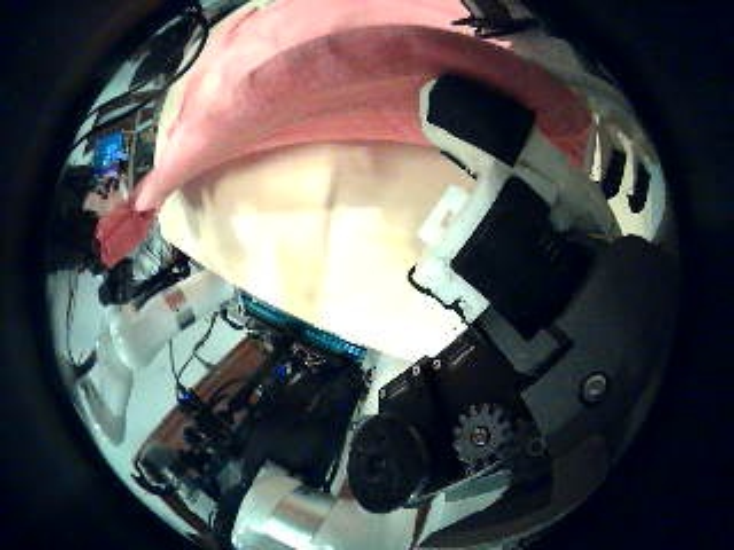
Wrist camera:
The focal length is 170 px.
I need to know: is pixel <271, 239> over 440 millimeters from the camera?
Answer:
no
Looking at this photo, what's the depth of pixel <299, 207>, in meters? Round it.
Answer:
Looks like 0.17 meters.
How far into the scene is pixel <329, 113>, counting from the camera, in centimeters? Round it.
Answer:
Pixel <329, 113> sits about 12 centimeters away.
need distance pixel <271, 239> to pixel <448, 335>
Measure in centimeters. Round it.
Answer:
25 centimeters
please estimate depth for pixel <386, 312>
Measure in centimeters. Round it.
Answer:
The depth is 19 centimeters.
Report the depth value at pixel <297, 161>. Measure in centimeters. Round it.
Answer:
Roughly 15 centimeters from the viewpoint.
